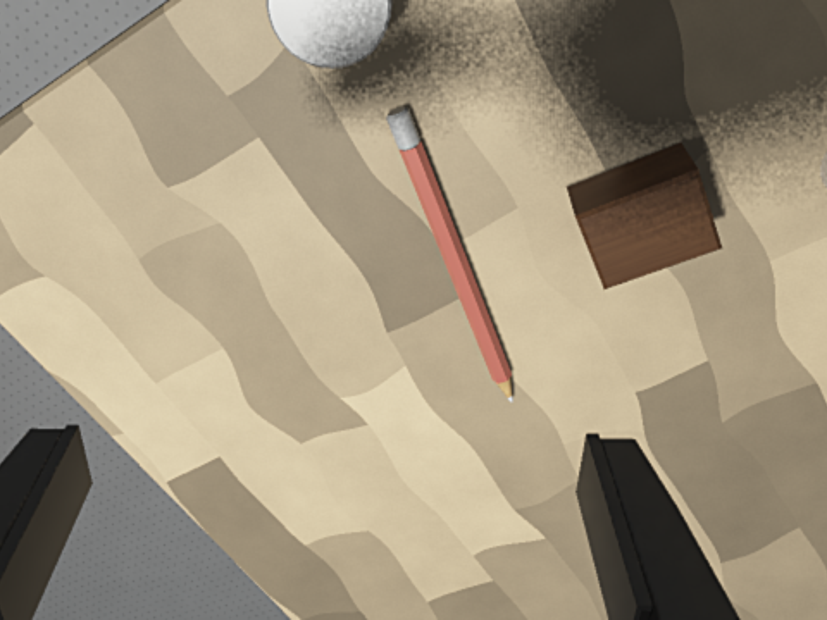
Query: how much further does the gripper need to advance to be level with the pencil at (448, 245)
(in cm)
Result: The pencil at (448, 245): 16.2 centimetres.
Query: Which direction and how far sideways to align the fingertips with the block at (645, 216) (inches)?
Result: Just about 3.7 inches right.
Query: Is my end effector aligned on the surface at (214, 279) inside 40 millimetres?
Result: no
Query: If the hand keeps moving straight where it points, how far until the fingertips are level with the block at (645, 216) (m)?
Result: Roughly 0.141 metres ahead of the tips.
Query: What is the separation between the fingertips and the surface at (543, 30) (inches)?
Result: approx 7.1 inches
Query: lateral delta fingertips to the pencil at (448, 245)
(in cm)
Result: 3.1 centimetres right, approximately.
